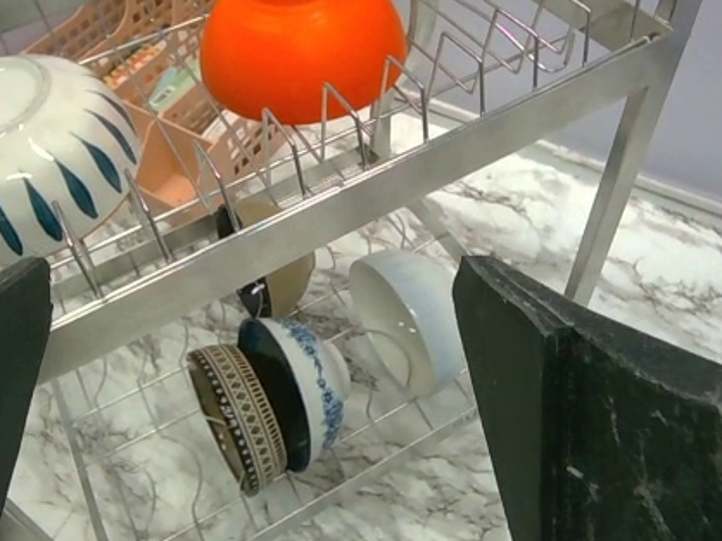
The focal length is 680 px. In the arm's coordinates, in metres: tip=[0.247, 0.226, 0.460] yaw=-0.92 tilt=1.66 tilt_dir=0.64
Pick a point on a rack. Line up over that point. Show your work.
Rack: pixel (344, 189)
Going straight down, the gripper lands: below the image
Offset right in the image ~ 0.025 m
Offset up in the image ~ 0.102 m
Image right, in the arm's axes = (cos(yaw), sin(yaw)) = (cos(-0.92), sin(-0.92)) = (0.606, -0.796)
Image up, in the arm's axes = (-sin(yaw), cos(yaw)) = (0.796, 0.606)
Move = offset right * image right + offset up * image up = 0.025 * (0.606, -0.796) + 0.102 * (0.796, 0.606) = (0.096, 0.042) m
Target = tip + move = (0.247, 0.226) + (0.096, 0.042) = (0.343, 0.268) m
Distance to move = sqrt(0.096**2 + 0.042**2) = 0.105 m
Lined up before the move (within 0.02 m)? 0.105 >= 0.02, so no
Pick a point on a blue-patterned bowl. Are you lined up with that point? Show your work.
Blue-patterned bowl: pixel (313, 362)
Going straight down, the gripper lands: below the image
Offset right in the image ~ -0.003 m
Offset up in the image ~ 0.154 m
Image right, in the arm's axes = (cos(yaw), sin(yaw)) = (cos(-0.92), sin(-0.92)) = (0.606, -0.796)
Image up, in the arm's axes = (-sin(yaw), cos(yaw)) = (0.796, 0.606)
Move = offset right * image right + offset up * image up = -0.003 * (0.606, -0.796) + 0.154 * (0.796, 0.606) = (0.121, 0.096) m
Target = tip + move = (0.247, 0.226) + (0.121, 0.096) = (0.368, 0.322) m
Distance to move = sqrt(0.121**2 + 0.096**2) = 0.154 m
Lined up (within 0.02 m)? 0.154 >= 0.02, so no
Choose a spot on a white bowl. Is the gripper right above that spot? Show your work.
White bowl: pixel (23, 137)
Going straight down, the gripper lands: below the image
Offset right in the image ~ -0.108 m
Offset up in the image ~ 0.127 m
Image right, in the arm's axes = (cos(yaw), sin(yaw)) = (cos(-0.92), sin(-0.92)) = (0.606, -0.796)
Image up, in the arm's axes = (-sin(yaw), cos(yaw)) = (0.796, 0.606)
Move = offset right * image right + offset up * image up = -0.108 * (0.606, -0.796) + 0.127 * (0.796, 0.606) = (0.036, 0.163) m
Target = tip + move = (0.247, 0.226) + (0.036, 0.163) = (0.283, 0.389) m
Distance to move = sqrt(0.036**2 + 0.163**2) = 0.167 m
Lined up (within 0.02 m)? 0.167 >= 0.02, so no
